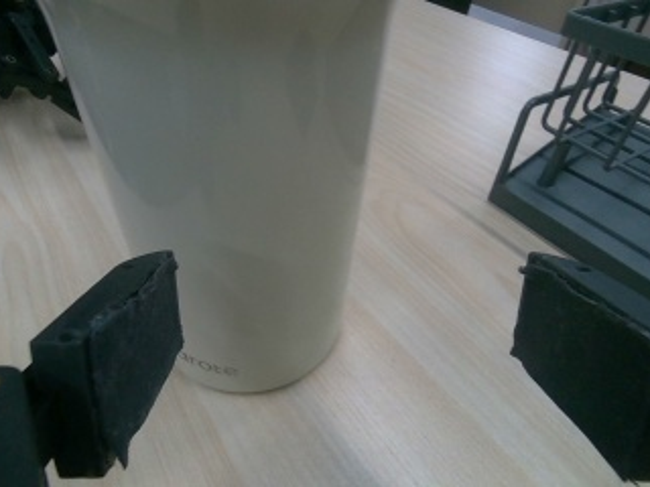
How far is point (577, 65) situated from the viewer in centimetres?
44.7

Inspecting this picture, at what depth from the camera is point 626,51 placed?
18.0 cm

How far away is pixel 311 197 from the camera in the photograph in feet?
0.374

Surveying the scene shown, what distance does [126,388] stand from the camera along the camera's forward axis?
2.79 inches

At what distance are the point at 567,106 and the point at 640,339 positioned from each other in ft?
0.692

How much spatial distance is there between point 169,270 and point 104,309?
0.071 ft

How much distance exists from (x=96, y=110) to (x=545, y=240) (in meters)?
0.224

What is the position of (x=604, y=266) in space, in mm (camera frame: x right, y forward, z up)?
(134, 217, -11)

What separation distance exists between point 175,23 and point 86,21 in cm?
1.9

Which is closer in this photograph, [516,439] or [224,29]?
[224,29]

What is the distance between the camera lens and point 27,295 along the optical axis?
192mm

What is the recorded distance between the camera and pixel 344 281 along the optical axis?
0.159 m

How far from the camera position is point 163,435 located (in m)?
0.153

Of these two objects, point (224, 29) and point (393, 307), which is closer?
point (224, 29)

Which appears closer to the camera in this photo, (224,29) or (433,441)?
(224,29)

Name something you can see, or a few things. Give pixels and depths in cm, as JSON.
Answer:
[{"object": "cup", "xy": [232, 173], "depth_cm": 10.0}]

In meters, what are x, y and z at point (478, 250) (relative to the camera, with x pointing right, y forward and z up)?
(0.080, 0.234, -0.004)

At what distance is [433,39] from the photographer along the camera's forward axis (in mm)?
469
